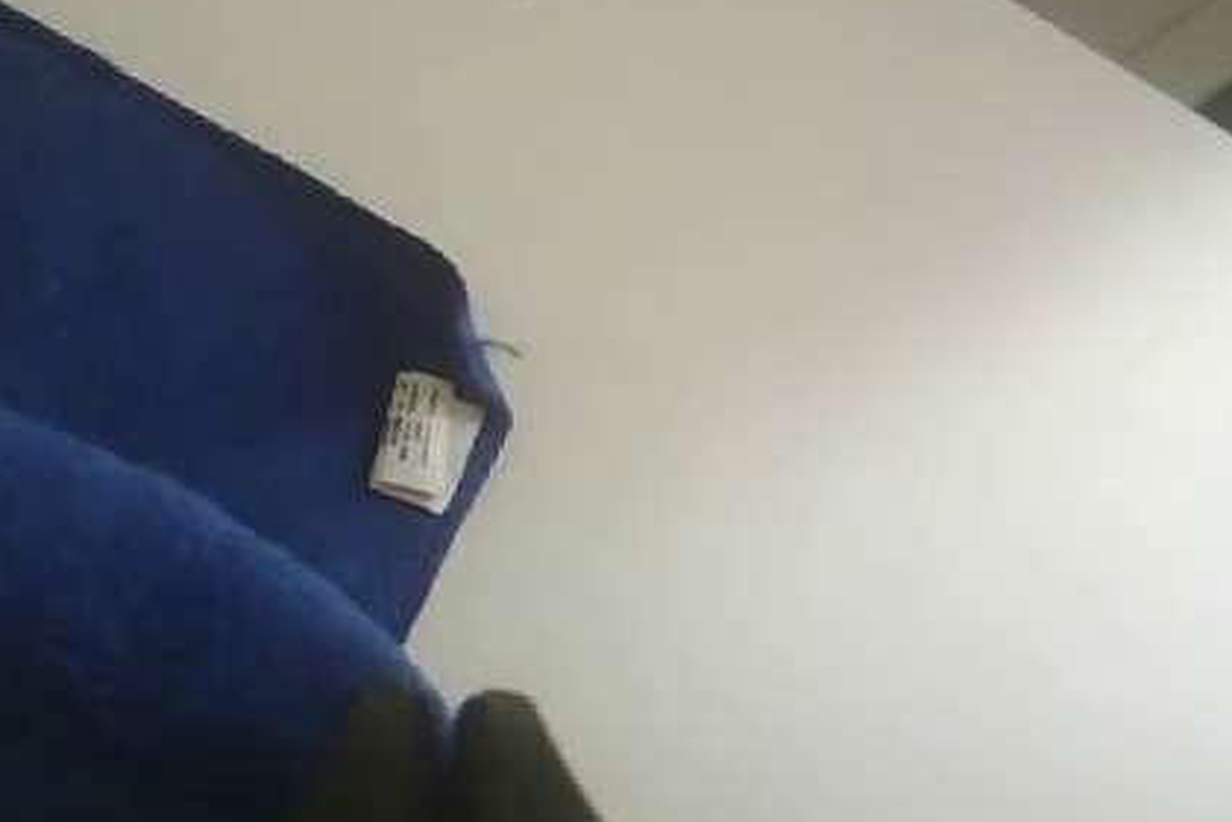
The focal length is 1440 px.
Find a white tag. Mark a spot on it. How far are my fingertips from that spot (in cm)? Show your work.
Where the fingertips would meet: pixel (432, 803), depth ≈ 12.0 cm
White tag: pixel (432, 427), depth ≈ 31.0 cm
Forward = object depth - fingertip depth = 31.0 - 12.0 = 19.0 cm
Right of the fingertips ≈ -0.1 cm
Down from the fingertips ≈ -3.0 cm
Straight-line distance = sqrt(forward^2 + right^2 + down^2) = sqrt(19.0^2 + (-0.1)^2 + (-3.0)^2) = 19.2 cm
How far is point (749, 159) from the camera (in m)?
0.378
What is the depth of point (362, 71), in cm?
34.3
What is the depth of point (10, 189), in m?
0.290
